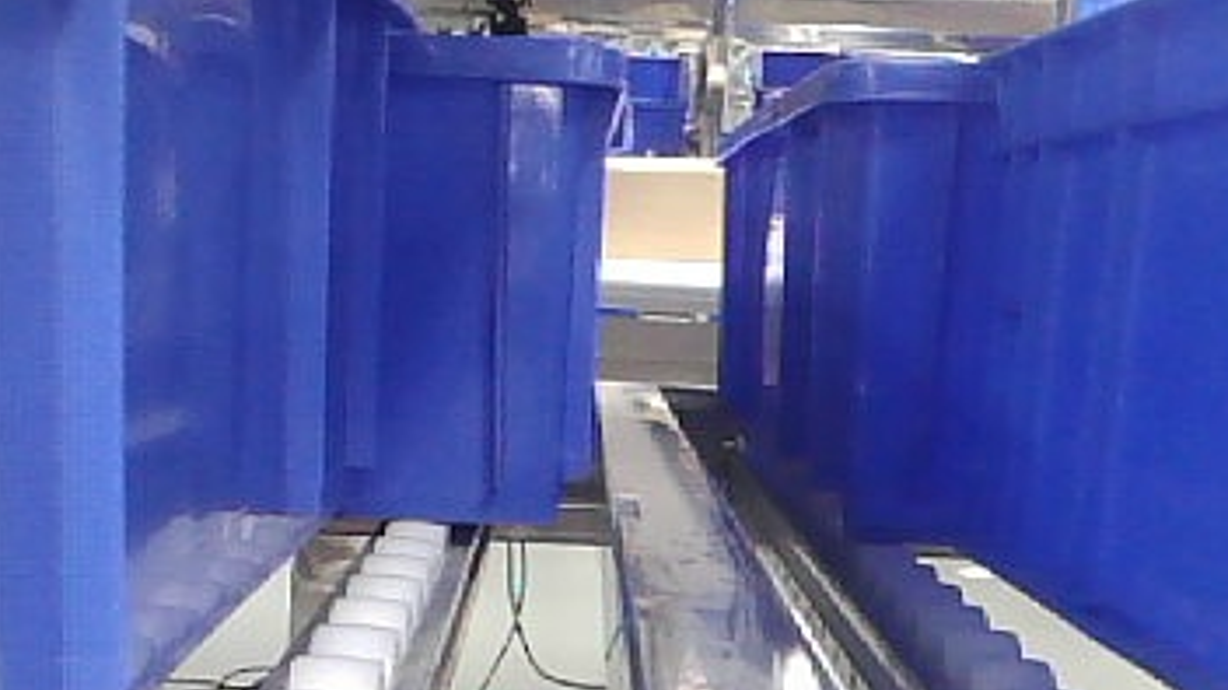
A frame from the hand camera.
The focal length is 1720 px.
The estimated width of the blue bin at (474, 404) is 80 mm.
The real-world length of the blue bin at (474, 404) comes to approximately 178 mm.
The estimated depth of the blue bin at (474, 404) from the camera is 654 mm.
